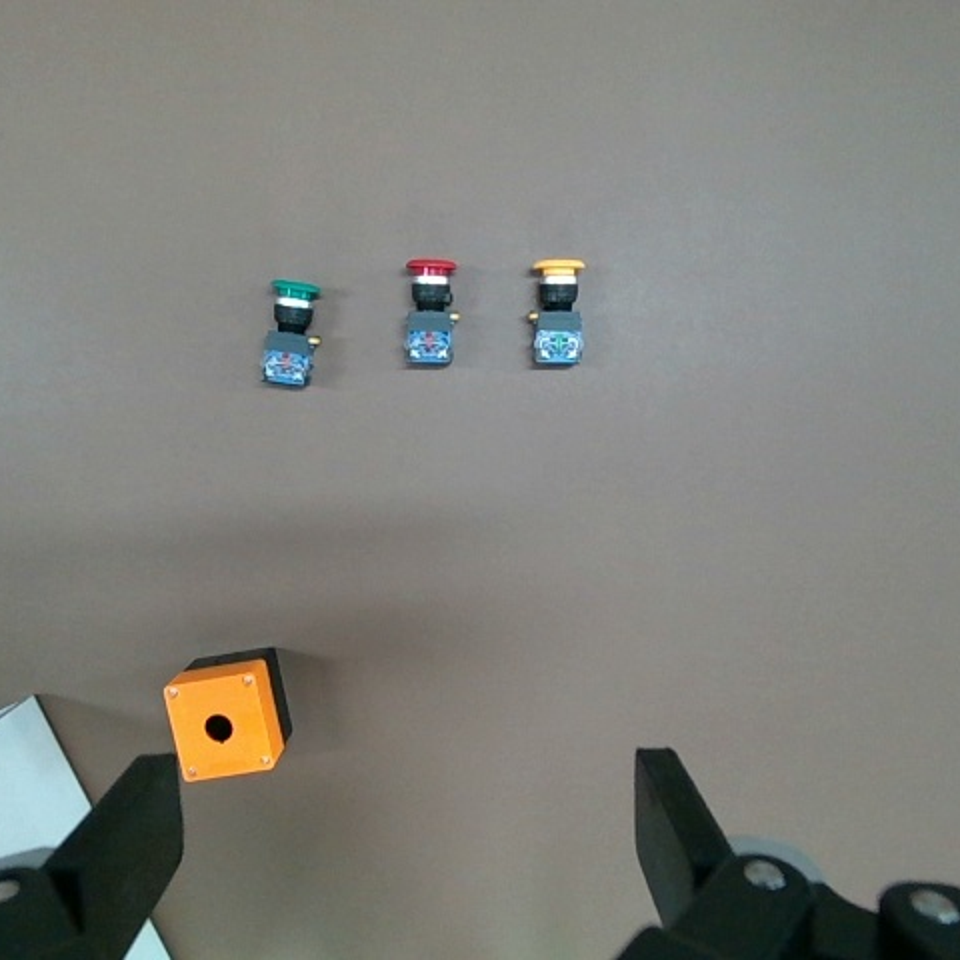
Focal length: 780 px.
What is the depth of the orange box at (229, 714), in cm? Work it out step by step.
Real size ≈ 9.0 cm
Edges: (172, 726), (287, 703)
Size in pixels = √((287 - 172)² + (726 - 703)²) = 117 px
Distance = focal length · real size / size in pixels = 780 · 9.0 / 117 = 60.0 cm
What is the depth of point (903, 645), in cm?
63.3
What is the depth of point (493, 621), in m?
0.639
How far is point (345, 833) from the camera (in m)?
0.666
